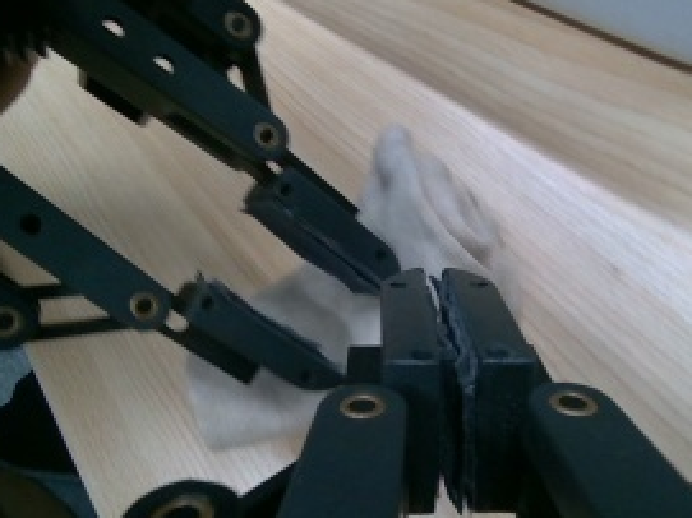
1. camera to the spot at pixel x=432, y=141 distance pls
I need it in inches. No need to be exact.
7 in
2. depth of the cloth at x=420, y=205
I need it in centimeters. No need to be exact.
13 cm
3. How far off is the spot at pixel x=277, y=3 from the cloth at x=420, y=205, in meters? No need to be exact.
0.17 m
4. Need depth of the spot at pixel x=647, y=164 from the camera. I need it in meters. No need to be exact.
0.16 m
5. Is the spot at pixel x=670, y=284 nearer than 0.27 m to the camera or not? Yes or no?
yes
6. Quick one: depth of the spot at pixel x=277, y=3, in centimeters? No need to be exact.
26 cm
